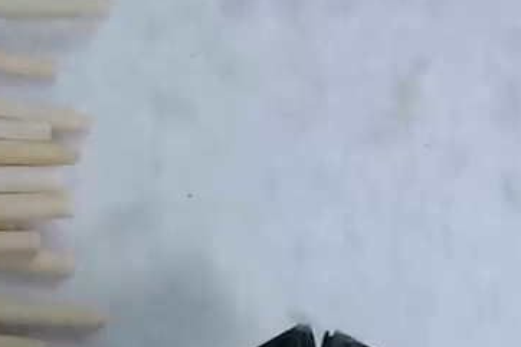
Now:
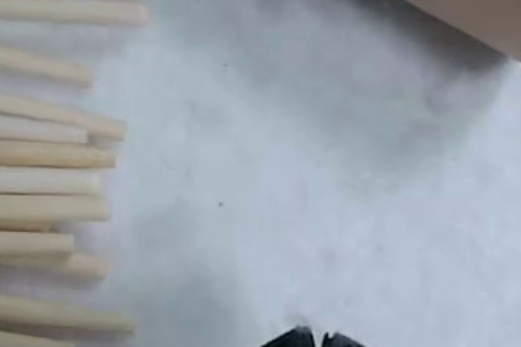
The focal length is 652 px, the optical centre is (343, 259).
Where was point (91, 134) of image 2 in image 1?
[55, 129]
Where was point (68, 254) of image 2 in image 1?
[34, 251]
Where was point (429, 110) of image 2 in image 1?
[401, 95]
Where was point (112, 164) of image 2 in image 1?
[77, 160]
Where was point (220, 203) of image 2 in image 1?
[190, 196]
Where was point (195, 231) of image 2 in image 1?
[164, 224]
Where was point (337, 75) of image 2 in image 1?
[306, 63]
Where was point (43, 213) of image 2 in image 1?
[9, 211]
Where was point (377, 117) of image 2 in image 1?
[348, 104]
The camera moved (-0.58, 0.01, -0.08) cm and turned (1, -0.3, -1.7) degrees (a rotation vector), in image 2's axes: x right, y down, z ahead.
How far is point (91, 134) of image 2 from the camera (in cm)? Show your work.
In image 1: (55, 129)
Lens distortion: small
Without the rotation = (55, 129) rotated by (-1, 0.3, 1.7) degrees = (64, 133)
Parallax in x = 64 - 91 = -27 px
Pixels from centre = 64 - 343 = -279 px
Depth = (focal length · move right - pixels from centre · move ahead) / parallax = (652 · (-0.58) - (-279) · (-0.08)) / (-27) = (-378.16 - 22.32) / (-27) = -400.48 / (-27) = 14.8 cm
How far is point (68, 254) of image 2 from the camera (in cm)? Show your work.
In image 1: (34, 251)
Lens distortion: small
Without the rotation = (34, 251) rotated by (-1, 0.3, 1.7) degrees = (38, 253)
Parallax in x = 38 - 68 = -30 px
Pixels from centre = 38 - 343 = -305 px
Depth = (focal length · move right - pixels from centre · move ahead) / parallax = (652 · (-0.58) - (-305) · (-0.08)) / (-30) = (-378.16 - 24.4) / (-30) = -402.56 / (-30) = 13.4 cm
